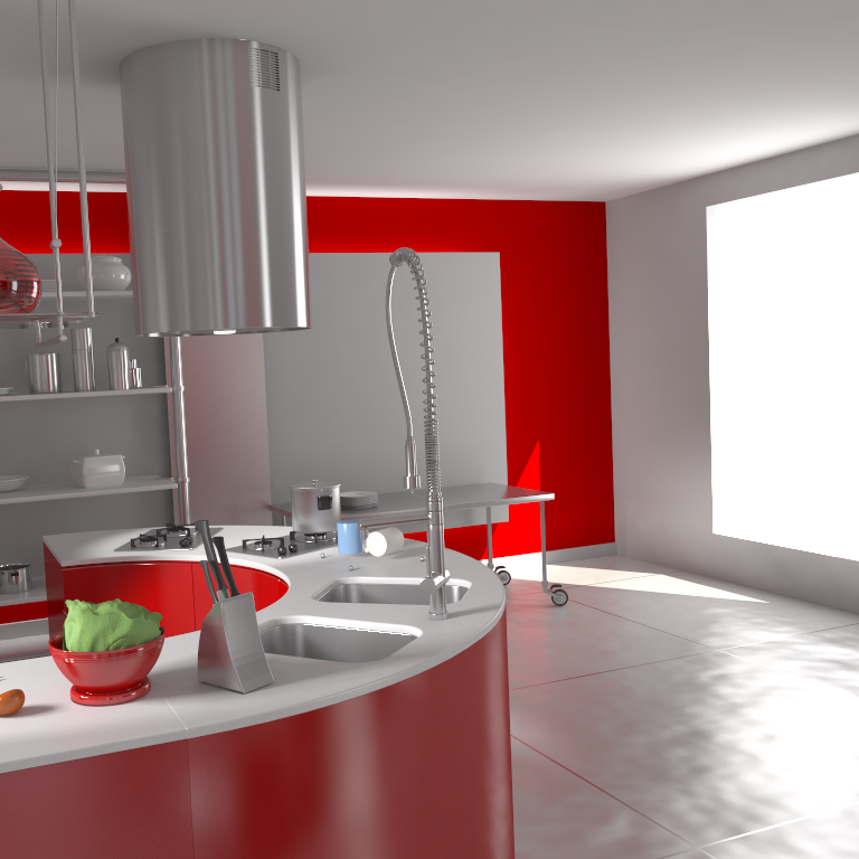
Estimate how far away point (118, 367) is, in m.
5.170
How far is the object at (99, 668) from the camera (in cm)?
198.7
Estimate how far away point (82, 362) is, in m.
5.152
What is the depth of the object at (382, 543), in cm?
318.9
